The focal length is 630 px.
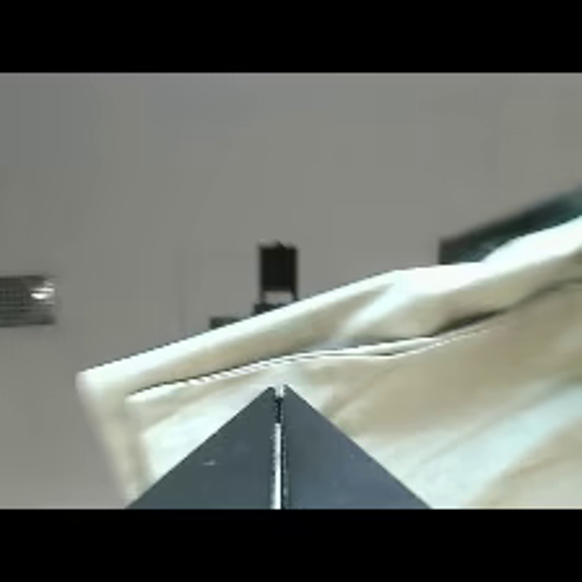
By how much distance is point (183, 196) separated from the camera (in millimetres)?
345

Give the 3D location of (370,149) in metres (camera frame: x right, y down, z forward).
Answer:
(0.053, -0.082, 0.336)

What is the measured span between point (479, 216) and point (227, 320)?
14.9 centimetres

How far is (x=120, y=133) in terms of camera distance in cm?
34.3

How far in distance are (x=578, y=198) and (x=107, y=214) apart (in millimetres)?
259

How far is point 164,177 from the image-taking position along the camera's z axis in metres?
0.344

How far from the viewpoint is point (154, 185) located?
13.57 inches

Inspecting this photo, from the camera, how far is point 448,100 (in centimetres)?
33.4

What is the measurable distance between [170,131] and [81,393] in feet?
0.513

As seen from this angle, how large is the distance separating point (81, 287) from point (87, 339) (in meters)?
0.030

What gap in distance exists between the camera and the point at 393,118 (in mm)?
335

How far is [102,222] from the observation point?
0.348 m

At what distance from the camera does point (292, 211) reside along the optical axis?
34.1cm

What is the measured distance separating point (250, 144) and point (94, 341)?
0.463 feet

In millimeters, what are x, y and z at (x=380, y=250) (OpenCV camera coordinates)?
(60, -28, 341)

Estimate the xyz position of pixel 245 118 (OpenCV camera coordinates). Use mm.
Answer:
(-14, -99, 339)

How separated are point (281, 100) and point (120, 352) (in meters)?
0.166

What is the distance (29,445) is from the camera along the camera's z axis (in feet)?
1.183
